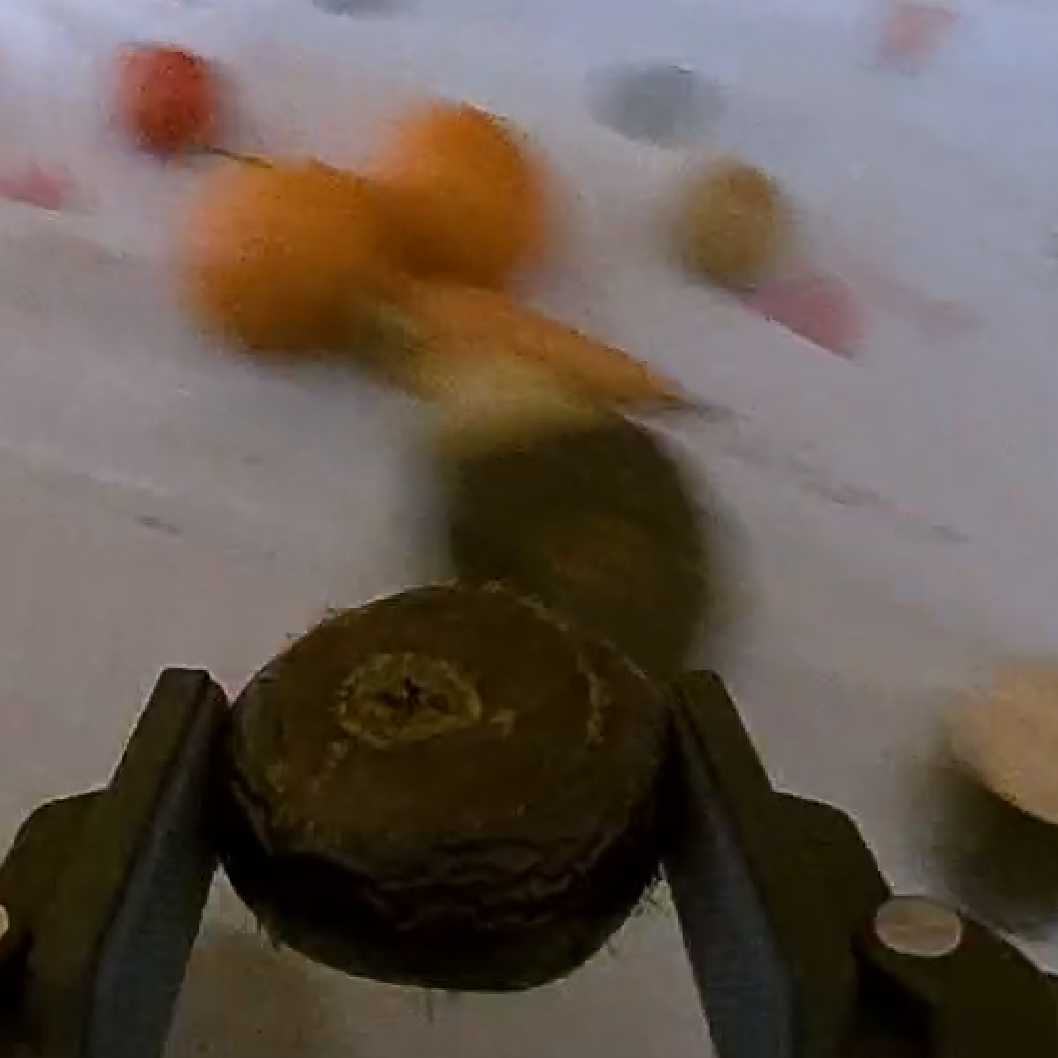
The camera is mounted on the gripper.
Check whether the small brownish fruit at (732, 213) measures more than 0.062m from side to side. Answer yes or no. no
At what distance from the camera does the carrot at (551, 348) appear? 22cm
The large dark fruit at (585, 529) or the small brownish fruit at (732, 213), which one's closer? the large dark fruit
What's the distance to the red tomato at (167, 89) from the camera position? 28cm
